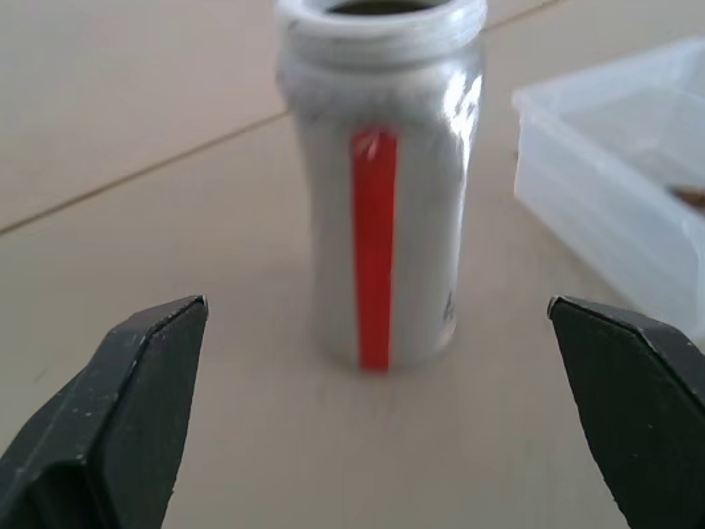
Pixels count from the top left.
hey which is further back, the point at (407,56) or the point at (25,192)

the point at (25,192)

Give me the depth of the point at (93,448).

approximately 5.7 centimeters

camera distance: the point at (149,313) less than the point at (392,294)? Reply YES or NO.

YES

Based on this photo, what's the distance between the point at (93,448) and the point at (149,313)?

approximately 3.6 centimeters

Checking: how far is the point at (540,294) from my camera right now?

approximately 19.4 centimeters

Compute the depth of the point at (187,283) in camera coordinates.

approximately 20.3 centimeters

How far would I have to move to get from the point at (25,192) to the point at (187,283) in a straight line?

approximately 12.1 centimeters

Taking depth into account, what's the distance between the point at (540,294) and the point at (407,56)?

approximately 11.6 centimeters

